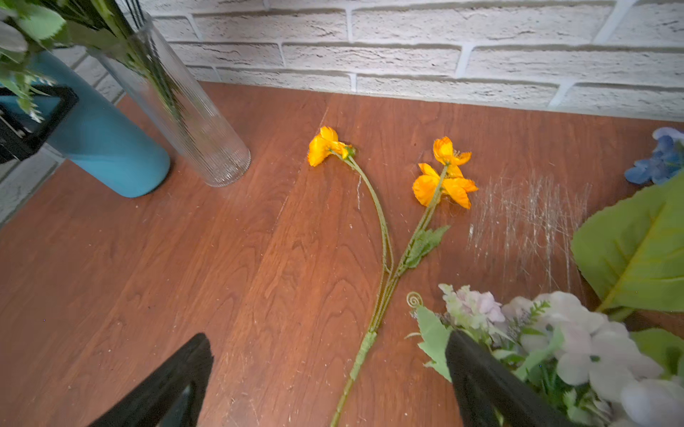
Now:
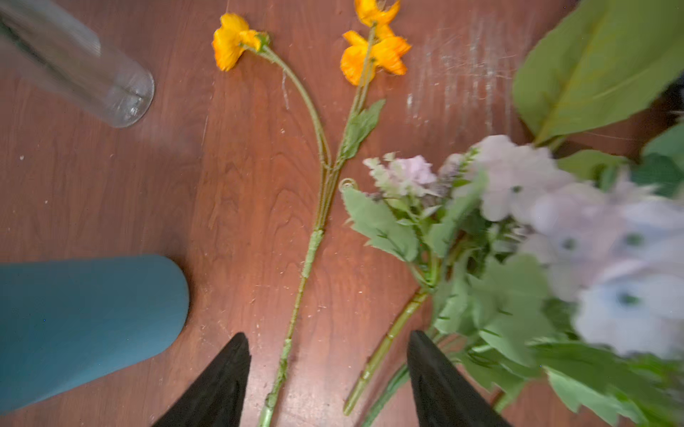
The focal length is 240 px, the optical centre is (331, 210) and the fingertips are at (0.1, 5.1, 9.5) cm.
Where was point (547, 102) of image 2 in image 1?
[609, 269]
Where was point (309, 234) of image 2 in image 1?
[361, 332]
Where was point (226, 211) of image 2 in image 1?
[285, 284]
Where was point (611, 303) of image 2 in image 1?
out of view
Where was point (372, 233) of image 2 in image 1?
[439, 358]
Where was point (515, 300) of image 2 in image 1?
out of view
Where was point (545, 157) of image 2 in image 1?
[626, 337]
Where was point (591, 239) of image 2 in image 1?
out of view
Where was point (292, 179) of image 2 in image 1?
[352, 272]
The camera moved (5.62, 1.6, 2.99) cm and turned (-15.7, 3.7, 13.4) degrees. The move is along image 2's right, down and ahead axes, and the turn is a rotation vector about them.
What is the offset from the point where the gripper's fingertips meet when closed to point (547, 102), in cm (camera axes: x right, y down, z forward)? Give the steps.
Match in image 1: (609, 269)
Lens distortion: small, but non-square pixels can throw off triangulation
Depth: about 19.3 cm
Right of the camera: about 17.5 cm
Down from the camera: about -8.1 cm
From the fingertips = (right, down, depth) - fingertips = (17.5, -8.1, 19.3) - (0.1, 5.1, 9.5) = (17.4, -13.2, 9.8) cm
If I closed now, would that point be between the fingertips? no
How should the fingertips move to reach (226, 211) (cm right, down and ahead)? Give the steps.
Match in image 1: (285, 284)
Lens distortion: small
Corrected for the turn = (285, 284) rotated by (15.7, -3.7, -13.4) degrees = (282, 227)
Parallax in x = 282 - 226 = 56 px
Pixels from centre = 282 - 331 = -49 px
Depth = (focal length * move right - pixels from centre * move ahead) / parallax = (240 * 5.62 - (-49) * 2.99) / 56 = (1348.8 - (-146.51)) / 56 = 1495.31 / 56 = 26.7 cm
Right of the camera = (x - centre x) * depth / focal length = (226 - 331) * 26.7 / 240 = -11.7 cm
Down from the camera = (y - centre y) * depth / focal length = (211 - 210) * 26.7 / 240 = 0.1 cm
From the fingertips = (right, down, depth) - fingertips = (-11.7, 0.1, 26.7) - (0.1, 5.1, 9.5) = (-11.8, -5.0, 17.2) cm
If I closed now, would that point be between the fingertips? no
